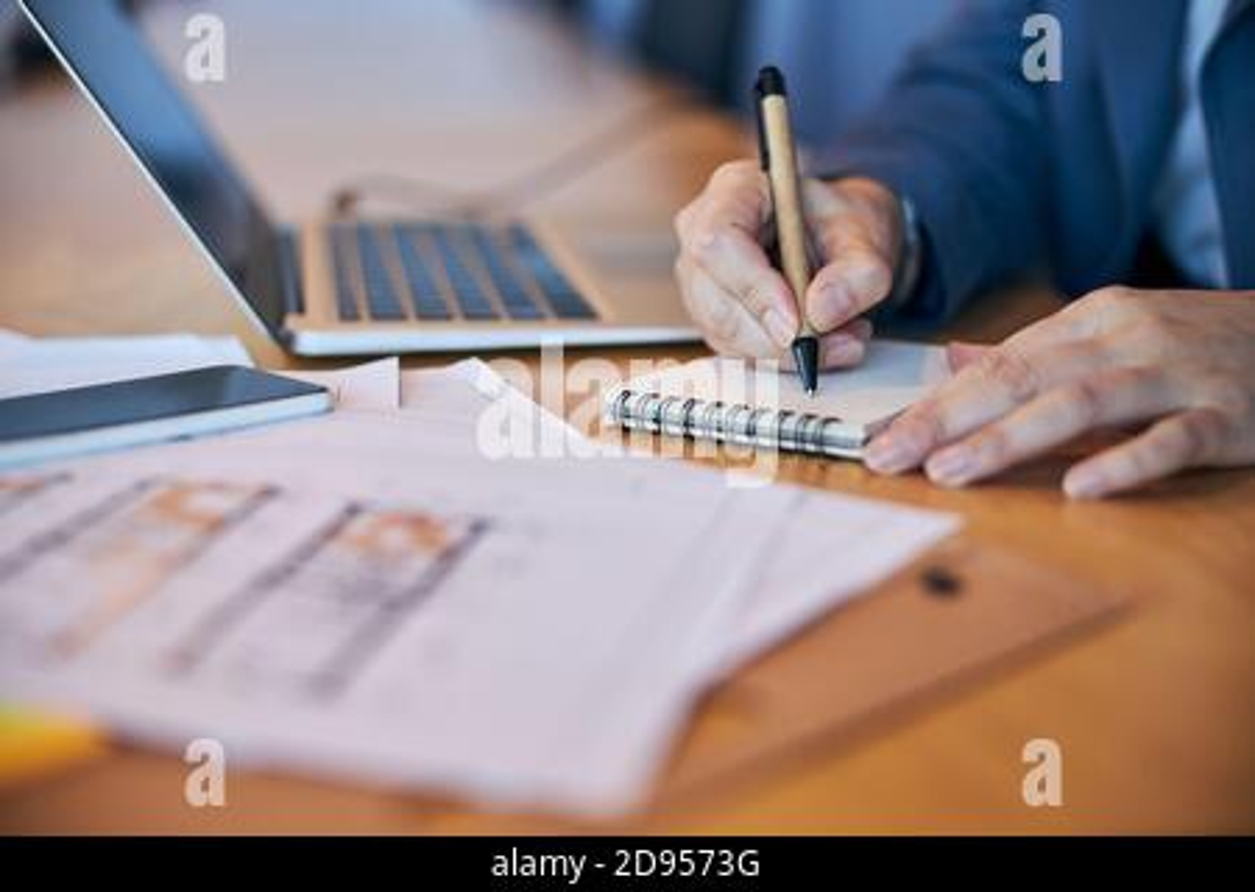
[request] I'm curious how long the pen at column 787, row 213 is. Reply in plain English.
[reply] The object referred to as the pen at column 787, row 213 is roughly 13.6 centimeters long.
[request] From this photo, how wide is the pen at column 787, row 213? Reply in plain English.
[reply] The pen at column 787, row 213 has a width of 1.2 centimeters.
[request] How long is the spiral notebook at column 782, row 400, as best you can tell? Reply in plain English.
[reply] The maximum extent of the spiral notebook at column 782, row 400 is roughly 13.2 centimeters.
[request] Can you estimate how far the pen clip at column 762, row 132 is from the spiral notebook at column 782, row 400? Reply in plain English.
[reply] The pen clip at column 762, row 132 lies at a distance from the spiral notebook at column 782, row 400 of about 13.3 centimeters.
